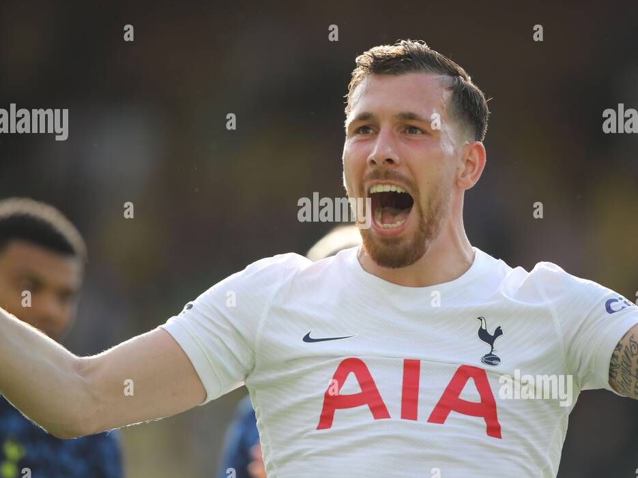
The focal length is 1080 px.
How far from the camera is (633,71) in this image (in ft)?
33.8

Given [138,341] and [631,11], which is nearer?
[138,341]

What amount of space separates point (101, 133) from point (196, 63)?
3.95ft

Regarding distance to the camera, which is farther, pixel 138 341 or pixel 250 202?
pixel 250 202

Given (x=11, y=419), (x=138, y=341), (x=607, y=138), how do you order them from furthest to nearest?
(x=607, y=138) → (x=11, y=419) → (x=138, y=341)

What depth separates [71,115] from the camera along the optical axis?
10618 millimetres

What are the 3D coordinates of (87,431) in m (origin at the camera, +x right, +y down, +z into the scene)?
(-0.75, 0.62, 3.49)

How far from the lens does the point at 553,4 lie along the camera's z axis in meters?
10.7

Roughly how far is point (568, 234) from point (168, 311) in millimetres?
3793

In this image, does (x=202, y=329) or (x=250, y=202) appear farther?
(x=250, y=202)

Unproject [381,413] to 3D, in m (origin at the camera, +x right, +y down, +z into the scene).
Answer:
(0.21, 0.58, 3.56)

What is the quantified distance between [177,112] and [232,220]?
128 cm

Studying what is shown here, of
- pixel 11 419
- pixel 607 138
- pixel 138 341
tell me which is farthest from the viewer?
pixel 607 138

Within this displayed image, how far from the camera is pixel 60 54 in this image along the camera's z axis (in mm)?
10787

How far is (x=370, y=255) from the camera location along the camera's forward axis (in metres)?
4.01

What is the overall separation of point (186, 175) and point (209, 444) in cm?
261

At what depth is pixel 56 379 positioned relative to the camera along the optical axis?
3.40 meters

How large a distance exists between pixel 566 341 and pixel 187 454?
6.41 m

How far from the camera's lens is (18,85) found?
10.7 metres

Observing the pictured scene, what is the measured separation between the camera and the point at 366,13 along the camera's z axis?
35.1ft

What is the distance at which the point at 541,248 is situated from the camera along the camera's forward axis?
973 centimetres

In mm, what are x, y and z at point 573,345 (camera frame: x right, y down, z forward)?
(890, 372, 3744)

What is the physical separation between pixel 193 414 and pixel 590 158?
4417mm
